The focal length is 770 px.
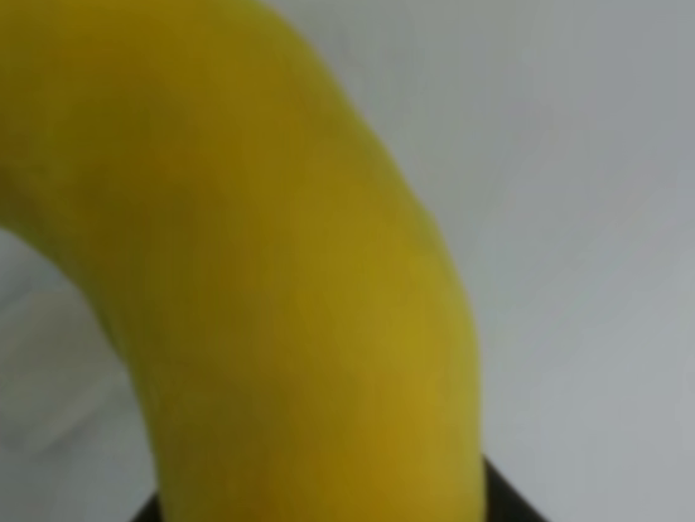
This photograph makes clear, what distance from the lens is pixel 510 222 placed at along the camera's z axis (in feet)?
1.03

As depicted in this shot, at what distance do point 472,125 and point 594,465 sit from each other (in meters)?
0.14

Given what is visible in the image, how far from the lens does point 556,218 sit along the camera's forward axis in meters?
0.31

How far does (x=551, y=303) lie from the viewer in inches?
12.00

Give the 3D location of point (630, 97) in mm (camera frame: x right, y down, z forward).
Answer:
(118, -68, 327)

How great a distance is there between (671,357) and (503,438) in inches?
2.86

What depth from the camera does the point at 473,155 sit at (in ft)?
1.06

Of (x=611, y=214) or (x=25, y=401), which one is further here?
(x=611, y=214)

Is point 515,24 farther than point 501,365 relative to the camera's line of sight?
Yes

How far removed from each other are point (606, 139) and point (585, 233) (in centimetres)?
4.2

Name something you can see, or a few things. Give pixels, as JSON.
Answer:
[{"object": "banana", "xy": [266, 296]}]

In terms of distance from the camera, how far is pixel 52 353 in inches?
10.56

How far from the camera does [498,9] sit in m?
0.34

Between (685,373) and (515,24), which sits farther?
(515,24)

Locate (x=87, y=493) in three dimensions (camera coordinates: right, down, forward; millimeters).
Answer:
(-97, 87, 291)

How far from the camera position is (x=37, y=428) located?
28.8cm

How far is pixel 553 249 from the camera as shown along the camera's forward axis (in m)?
0.31
